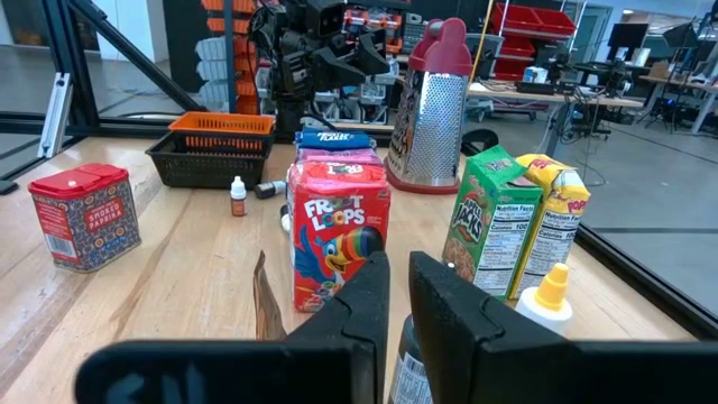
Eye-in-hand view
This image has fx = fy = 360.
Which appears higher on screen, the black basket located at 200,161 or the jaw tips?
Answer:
the black basket located at 200,161
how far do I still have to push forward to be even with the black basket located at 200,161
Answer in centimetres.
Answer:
36.7 centimetres
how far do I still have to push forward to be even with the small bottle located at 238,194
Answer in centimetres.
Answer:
31.5 centimetres
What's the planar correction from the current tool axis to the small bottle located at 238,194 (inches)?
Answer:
left 6.2 inches / down 3.4 inches
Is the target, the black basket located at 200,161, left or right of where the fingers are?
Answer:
left
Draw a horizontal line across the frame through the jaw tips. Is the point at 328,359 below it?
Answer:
yes
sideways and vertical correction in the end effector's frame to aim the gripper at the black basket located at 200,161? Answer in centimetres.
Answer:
left 22.1 centimetres / down 5.7 centimetres
